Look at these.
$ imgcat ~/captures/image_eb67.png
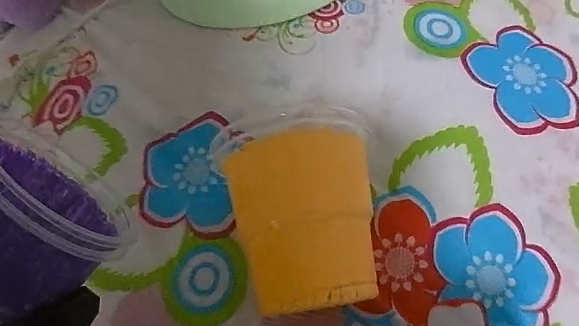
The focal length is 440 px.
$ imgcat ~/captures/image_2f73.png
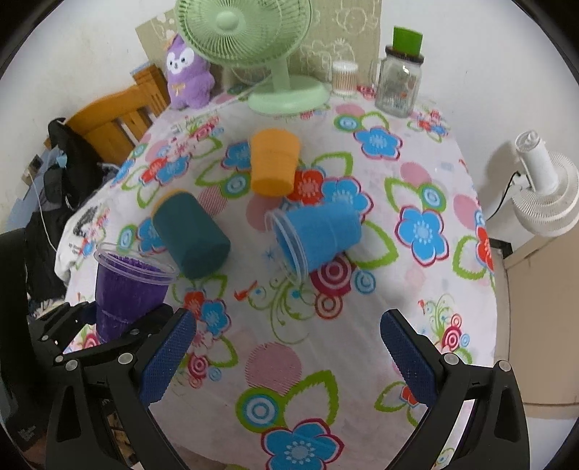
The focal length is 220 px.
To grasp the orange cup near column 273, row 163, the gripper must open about 6.0 cm.
